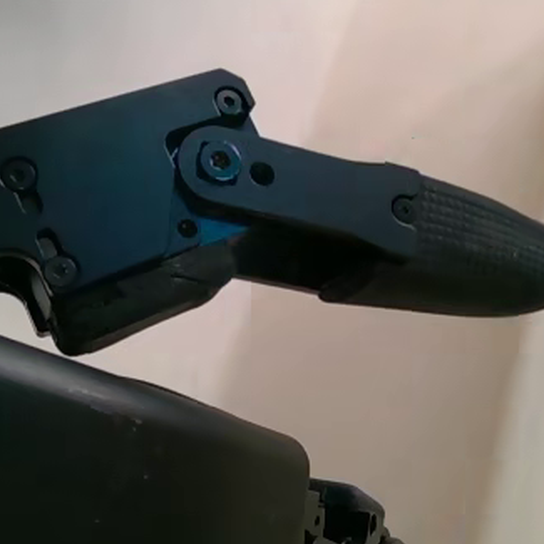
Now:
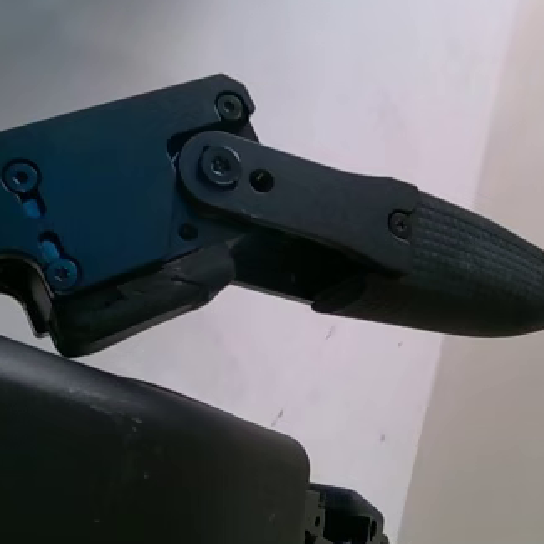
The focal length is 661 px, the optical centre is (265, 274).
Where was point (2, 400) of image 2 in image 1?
on the gripper
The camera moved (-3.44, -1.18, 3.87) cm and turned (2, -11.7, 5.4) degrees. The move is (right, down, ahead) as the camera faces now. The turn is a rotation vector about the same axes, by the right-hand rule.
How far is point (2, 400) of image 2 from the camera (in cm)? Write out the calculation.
Same point in image 1: it moves with the camera, so can't triangulate
Depth by eye ≈ 6.0 cm
